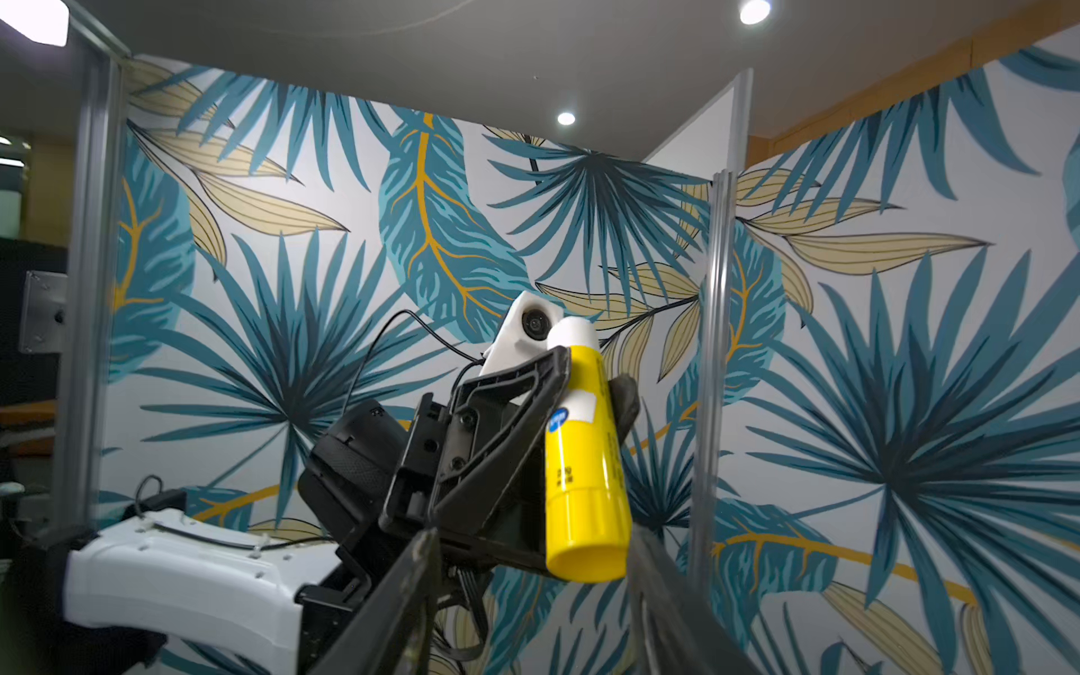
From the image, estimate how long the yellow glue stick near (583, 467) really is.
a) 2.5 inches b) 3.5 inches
b
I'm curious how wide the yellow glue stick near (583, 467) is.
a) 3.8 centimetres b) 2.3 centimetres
b
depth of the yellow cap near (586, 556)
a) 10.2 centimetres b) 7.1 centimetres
a
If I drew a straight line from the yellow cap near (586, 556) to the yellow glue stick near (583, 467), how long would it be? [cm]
2.1 centimetres
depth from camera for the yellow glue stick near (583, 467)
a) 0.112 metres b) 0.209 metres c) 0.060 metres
a
